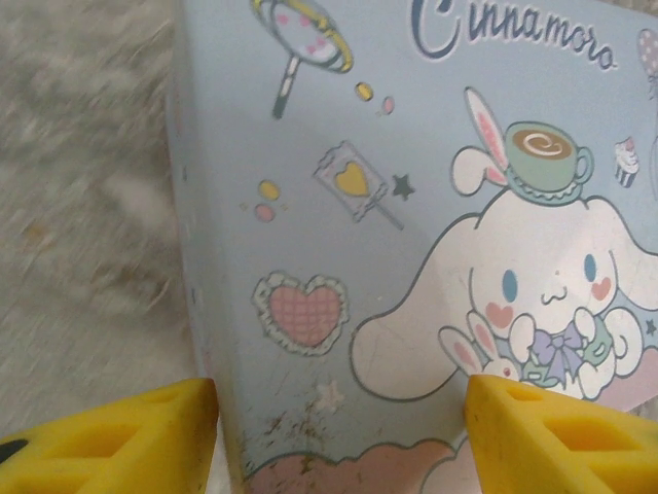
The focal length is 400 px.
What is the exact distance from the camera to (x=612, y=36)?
127 mm

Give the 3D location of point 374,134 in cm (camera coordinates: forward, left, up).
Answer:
(9.0, -0.9, 2.5)

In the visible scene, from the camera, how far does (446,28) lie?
10.1cm

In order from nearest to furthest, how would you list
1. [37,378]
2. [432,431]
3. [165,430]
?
1. [165,430]
2. [432,431]
3. [37,378]

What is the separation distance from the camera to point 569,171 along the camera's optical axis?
116 millimetres

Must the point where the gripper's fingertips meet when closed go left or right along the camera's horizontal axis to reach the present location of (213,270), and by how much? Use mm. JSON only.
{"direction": "left", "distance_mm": 25}

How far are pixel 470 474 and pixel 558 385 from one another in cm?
3.8

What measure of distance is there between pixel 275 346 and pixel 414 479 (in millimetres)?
44

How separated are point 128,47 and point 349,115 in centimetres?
9.3

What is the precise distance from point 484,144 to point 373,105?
0.108 feet

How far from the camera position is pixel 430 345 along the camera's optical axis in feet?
0.302

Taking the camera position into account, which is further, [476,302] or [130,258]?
[130,258]

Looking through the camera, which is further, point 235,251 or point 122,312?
point 122,312

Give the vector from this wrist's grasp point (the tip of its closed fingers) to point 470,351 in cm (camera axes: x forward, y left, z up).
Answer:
(0.4, -3.1, 1.0)

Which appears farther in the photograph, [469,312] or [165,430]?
[469,312]

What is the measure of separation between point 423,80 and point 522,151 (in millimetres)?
35

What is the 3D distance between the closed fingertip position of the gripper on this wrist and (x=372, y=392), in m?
0.011

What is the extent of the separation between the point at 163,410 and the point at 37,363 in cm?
7.1

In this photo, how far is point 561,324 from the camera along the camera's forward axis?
0.366 feet

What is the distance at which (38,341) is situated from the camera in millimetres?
117

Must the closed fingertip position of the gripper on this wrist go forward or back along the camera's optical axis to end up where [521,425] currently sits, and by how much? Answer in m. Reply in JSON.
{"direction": "back", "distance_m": 0.026}

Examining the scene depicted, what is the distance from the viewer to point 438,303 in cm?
9.4

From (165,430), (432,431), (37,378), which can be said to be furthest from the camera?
(37,378)

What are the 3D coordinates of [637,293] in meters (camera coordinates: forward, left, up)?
(0.127, -0.096, -0.015)

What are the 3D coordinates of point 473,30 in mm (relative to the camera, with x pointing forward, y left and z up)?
(104, -36, 57)

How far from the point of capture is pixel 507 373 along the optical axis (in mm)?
101

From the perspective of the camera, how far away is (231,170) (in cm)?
7.8
